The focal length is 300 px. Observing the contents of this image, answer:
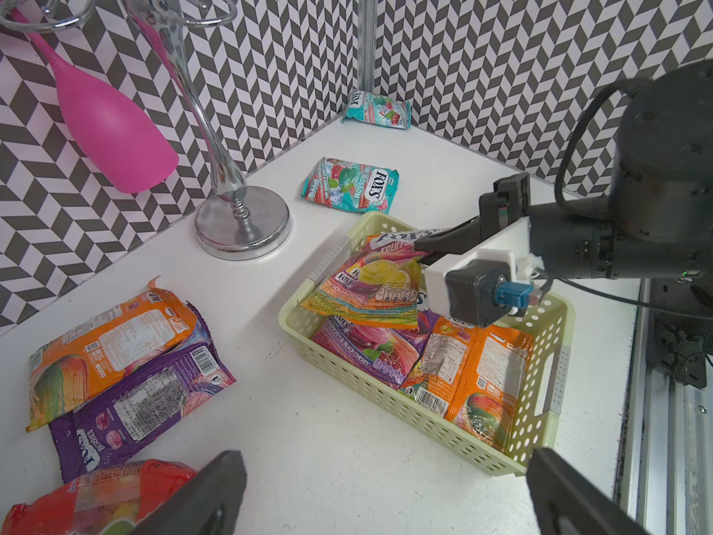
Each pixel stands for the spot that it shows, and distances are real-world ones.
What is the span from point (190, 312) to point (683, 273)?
0.445 meters

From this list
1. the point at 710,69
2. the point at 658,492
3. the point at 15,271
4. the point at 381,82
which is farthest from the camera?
the point at 381,82

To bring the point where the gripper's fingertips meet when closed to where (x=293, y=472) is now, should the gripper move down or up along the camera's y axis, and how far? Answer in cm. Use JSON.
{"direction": "down", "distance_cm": 14.5}

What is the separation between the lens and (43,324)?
0.403m

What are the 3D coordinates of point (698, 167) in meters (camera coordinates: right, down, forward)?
(0.147, -0.041, 0.124)

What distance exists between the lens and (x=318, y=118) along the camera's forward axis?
707 mm

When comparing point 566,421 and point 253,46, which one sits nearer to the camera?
point 566,421

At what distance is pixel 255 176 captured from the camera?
1.946ft

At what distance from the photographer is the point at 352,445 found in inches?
12.59

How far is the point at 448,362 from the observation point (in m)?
0.354

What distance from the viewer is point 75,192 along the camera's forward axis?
1.329 ft

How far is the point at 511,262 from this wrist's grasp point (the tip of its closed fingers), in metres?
0.135

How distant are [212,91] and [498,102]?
0.561 m

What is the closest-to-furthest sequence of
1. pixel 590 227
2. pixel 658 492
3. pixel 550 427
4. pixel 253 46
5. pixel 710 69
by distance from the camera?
1. pixel 710 69
2. pixel 590 227
3. pixel 550 427
4. pixel 658 492
5. pixel 253 46

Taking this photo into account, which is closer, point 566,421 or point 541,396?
point 541,396

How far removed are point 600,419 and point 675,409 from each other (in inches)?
4.37

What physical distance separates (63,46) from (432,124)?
657mm

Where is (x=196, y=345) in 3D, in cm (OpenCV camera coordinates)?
(-18.8, 8.8, 35.7)

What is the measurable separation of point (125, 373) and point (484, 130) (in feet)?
2.544

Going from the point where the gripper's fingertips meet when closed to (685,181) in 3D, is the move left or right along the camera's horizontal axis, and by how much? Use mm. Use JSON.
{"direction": "right", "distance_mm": 143}

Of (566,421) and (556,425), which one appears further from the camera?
(566,421)

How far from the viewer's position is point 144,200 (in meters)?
0.475

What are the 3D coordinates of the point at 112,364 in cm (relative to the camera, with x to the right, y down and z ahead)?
(-25.8, 9.8, 32.5)

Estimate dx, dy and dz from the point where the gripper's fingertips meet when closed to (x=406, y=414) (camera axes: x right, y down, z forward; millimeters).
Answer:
(50, 93, 220)

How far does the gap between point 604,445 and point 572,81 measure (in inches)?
23.18

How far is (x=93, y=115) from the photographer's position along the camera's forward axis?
32.9 cm

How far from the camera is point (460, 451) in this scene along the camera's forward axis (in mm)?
301
